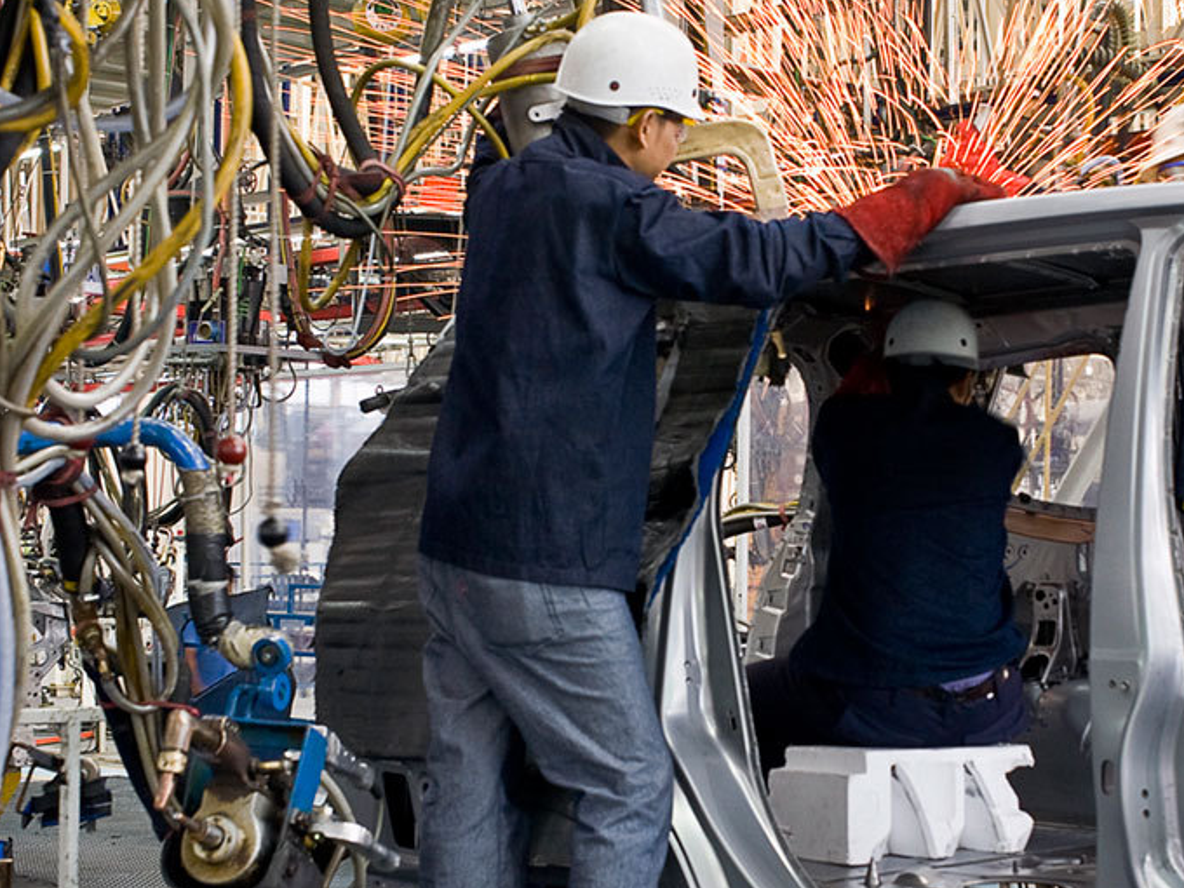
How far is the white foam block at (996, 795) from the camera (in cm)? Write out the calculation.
Endpoints: (996, 746), (996, 853)
Actual size ≈ 21.7 cm
Size in the image = 853 - 746 = 107 px
Focal length ≈ 2130 px
Distance = focal length × actual size / size in the image = 2130 × 21.7 / 107 = 432.0 cm
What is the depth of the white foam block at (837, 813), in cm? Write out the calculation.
Endpoints: (770, 806), (891, 806)
Actual size ≈ 23.6 cm
Size in the image = 891 - 770 = 121 px
Distance = focal length × actual size / size in the image = 2130 × 23.6 / 121 = 415.4 cm
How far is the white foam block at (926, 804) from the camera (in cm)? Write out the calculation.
Endpoints: (925, 749), (925, 859)
Actual size ≈ 21.6 cm
Size in the image = 859 - 749 = 110 px
Distance = focal length × actual size / size in the image = 2130 × 21.6 / 110 = 418.3 cm
